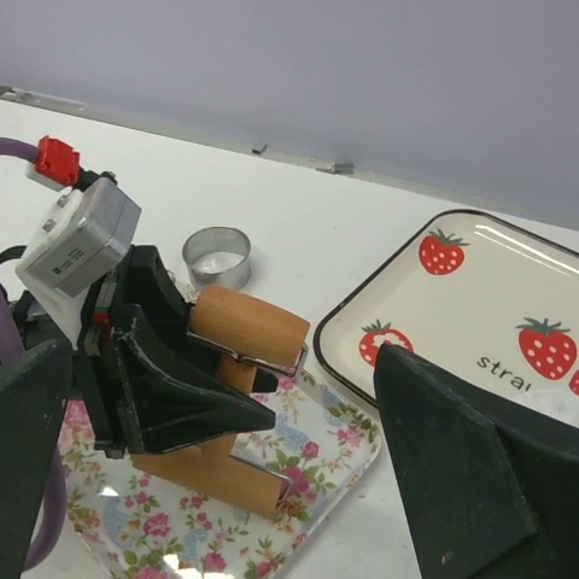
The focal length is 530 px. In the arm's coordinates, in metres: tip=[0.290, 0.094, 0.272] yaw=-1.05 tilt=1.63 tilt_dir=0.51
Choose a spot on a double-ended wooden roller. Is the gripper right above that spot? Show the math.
Double-ended wooden roller: pixel (234, 320)
Spot straight below the gripper: below the picture
Gap right in the picture: about -0.005 m
Gap up in the picture: about 0.089 m
Picture right, in the arm's axes = (cos(yaw), sin(yaw)) = (cos(-1.05), sin(-1.05)) = (0.498, -0.867)
Picture up, in the arm's axes = (-sin(yaw), cos(yaw)) = (0.867, 0.498)
Move = gap right * picture right + gap up * picture up = -0.005 * (0.498, -0.867) + 0.089 * (0.867, 0.498) = (0.075, 0.049) m
Target = tip + move = (0.290, 0.094) + (0.075, 0.049) = (0.365, 0.143) m
Distance to move = sqrt(0.075^2 + 0.049^2) = 0.090 m
Lined up (within 0.02 m)? 0.090 >= 0.02, so no
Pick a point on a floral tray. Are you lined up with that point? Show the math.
Floral tray: pixel (159, 531)
Spot straight below the gripper: below the picture
Gap right in the picture: about -0.079 m
Gap up in the picture: about 0.044 m
Picture right, in the arm's axes = (cos(yaw), sin(yaw)) = (cos(-1.05), sin(-1.05)) = (0.498, -0.867)
Picture up, in the arm's axes = (-sin(yaw), cos(yaw)) = (0.867, 0.498)
Move = gap right * picture right + gap up * picture up = -0.079 * (0.498, -0.867) + 0.044 * (0.867, 0.498) = (-0.001, 0.090) m
Target = tip + move = (0.290, 0.094) + (-0.001, 0.090) = (0.289, 0.184) m
Distance to move = sqrt((-0.001)^2 + 0.090^2) = 0.090 m
Lined up (within 0.02 m)? 0.090 >= 0.02, so no
